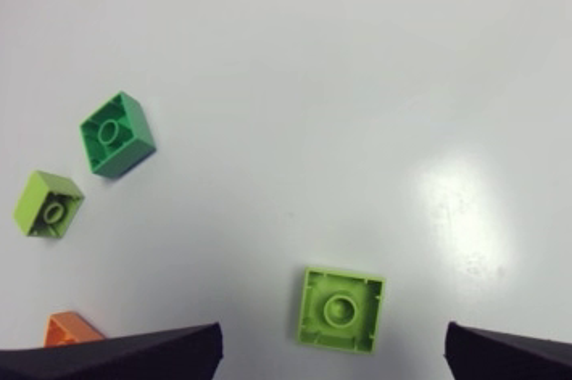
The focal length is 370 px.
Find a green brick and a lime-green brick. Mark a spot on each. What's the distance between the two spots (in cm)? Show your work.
Green brick: pixel (340, 308), depth ≈ 14.9 cm
Lime-green brick: pixel (50, 200), depth ≈ 15.6 cm
Gap across the image ≈ 16.7 cm
Depth gap = 15.6 - 14.9 = 0.7 cm
Distance = sqrt(gap across the image^2 + depth gap^2) = sqrt(16.7^2 + 0.7^2) = 16.7 cm
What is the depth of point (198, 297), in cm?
16.9
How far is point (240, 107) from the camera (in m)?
0.169
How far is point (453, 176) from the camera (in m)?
0.163
